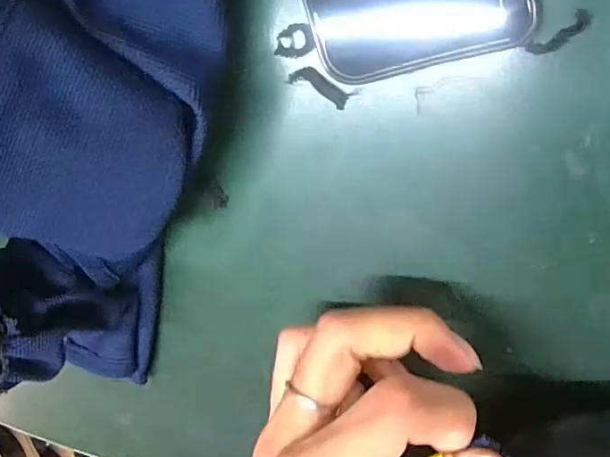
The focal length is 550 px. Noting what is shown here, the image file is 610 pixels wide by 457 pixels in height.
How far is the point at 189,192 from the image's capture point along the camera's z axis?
0.231 metres

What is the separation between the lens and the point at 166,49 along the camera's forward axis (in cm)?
16.9

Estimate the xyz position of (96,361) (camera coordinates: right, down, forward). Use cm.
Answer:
(-11.2, 6.6, 26.9)

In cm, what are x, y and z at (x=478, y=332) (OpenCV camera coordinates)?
(6.7, 4.1, 20.4)

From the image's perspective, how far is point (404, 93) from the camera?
182 mm

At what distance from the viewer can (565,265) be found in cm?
17.8

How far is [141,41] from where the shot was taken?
0.547ft

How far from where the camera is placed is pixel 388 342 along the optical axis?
175mm

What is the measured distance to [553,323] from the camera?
0.620 ft

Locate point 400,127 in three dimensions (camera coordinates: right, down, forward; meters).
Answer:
(0.032, -0.035, 0.186)

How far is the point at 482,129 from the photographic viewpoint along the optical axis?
6.93 inches

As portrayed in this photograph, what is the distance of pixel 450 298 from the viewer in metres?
0.205
